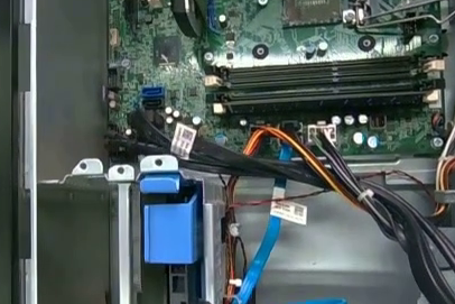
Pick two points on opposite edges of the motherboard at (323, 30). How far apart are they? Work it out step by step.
Physical span ≈ 24.8 cm
Endpoints: (109, 27), (443, 33)
Apparent span = √((443 - 109)² + (33 - 27)²) = 334 px
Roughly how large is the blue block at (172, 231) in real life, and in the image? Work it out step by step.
Physical span ≈ 2.6 cm
Endpoints: (172, 204), (172, 264)
Apparent span = 264 - 204 = 60 px
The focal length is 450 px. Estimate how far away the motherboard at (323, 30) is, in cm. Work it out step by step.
Depth = focal length · physical span / apparent span = 450 · 24.8 / 334 = 33.4 cm
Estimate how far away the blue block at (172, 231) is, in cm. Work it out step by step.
Depth = focal length · physical span / apparent span = 450 · 2.6 / 60 = 19.5 cm
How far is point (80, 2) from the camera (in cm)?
29.7
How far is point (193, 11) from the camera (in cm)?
29.4
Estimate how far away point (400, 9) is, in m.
0.305
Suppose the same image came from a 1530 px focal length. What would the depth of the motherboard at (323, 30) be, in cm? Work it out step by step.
Depth = focal length · physical span / apparent span = 1530 · 24.8 / 334 = 113.6 cm
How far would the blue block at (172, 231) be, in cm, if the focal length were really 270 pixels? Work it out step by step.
Depth = focal length · physical span / apparent span = 270 · 2.6 / 60 = 11.7 cm
